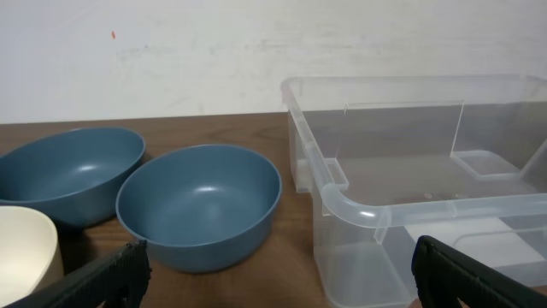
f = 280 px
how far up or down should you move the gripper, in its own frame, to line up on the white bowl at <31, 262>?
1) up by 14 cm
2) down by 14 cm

2

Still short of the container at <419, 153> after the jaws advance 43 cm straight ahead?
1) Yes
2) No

2

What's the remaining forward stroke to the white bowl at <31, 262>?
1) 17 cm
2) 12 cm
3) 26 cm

2

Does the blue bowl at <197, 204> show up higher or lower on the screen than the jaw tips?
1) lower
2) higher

2

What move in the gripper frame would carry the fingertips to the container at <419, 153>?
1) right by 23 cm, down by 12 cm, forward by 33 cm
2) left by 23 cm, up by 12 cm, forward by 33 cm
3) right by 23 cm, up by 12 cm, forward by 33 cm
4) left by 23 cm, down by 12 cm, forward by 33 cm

1

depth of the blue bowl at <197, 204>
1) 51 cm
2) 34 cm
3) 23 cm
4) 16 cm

2

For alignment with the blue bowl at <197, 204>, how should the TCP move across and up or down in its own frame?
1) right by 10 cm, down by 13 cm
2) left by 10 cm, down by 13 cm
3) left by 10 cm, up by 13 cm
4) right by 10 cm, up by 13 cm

2

